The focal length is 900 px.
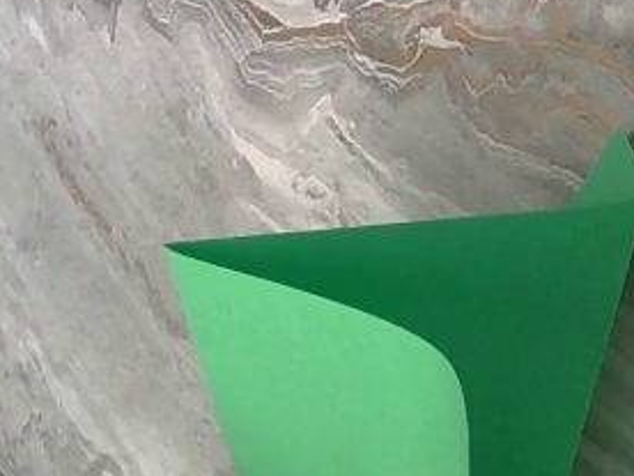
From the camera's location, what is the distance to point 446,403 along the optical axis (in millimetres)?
98

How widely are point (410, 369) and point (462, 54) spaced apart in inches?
2.67

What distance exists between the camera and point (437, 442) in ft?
0.329

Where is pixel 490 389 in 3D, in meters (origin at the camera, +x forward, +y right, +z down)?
(0.110, 0.022, 0.019)

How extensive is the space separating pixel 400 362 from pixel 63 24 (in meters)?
0.239

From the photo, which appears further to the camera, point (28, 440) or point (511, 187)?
point (28, 440)

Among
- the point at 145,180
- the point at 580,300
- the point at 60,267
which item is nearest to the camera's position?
the point at 580,300

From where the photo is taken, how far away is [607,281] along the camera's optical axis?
0.117m

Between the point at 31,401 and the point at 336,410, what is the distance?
384 millimetres

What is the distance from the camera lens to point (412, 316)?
0.365ft

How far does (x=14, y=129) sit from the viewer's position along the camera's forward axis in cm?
38.2

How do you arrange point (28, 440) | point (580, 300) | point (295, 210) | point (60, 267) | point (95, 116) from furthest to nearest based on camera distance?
point (28, 440), point (60, 267), point (95, 116), point (295, 210), point (580, 300)

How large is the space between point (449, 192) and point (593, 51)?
4.2 cm

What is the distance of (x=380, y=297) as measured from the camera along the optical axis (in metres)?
0.114

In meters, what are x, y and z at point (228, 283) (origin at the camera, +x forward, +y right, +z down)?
(0.134, -0.012, 0.007)

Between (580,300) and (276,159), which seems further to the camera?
(276,159)

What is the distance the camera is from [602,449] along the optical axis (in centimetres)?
14.0

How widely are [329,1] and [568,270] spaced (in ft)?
0.286

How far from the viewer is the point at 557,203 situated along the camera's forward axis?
0.455 ft

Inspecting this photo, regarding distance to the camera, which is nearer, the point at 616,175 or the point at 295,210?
the point at 616,175

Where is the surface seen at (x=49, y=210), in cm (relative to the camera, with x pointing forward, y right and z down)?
(37.0, -10.2, -1.0)

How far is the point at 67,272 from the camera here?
0.368m

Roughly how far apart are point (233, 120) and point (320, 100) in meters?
0.040
